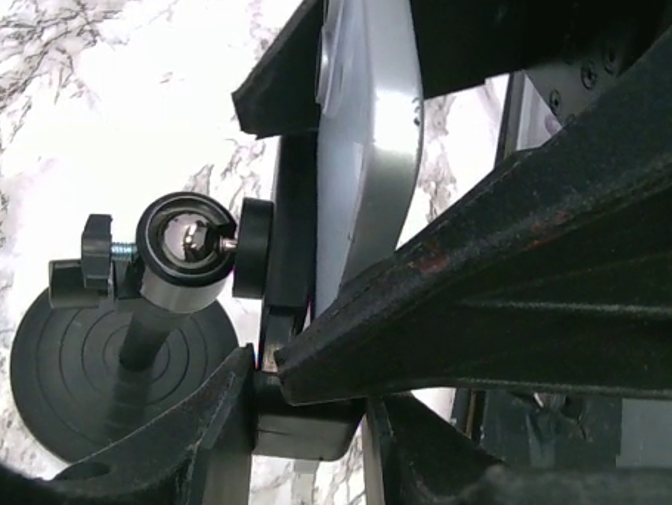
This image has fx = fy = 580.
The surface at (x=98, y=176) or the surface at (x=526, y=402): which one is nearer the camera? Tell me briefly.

The nearer one is the surface at (x=98, y=176).

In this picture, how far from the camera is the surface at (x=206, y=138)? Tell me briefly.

0.382 m or so.

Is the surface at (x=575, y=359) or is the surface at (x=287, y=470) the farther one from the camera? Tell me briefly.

The surface at (x=287, y=470), it's more distant.

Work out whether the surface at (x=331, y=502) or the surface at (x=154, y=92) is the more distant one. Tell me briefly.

The surface at (x=154, y=92) is farther.

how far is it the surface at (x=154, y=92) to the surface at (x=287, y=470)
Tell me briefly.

Just about 0.249 m.

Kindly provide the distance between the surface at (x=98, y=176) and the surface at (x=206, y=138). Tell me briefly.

Straight line: 0.075 m.

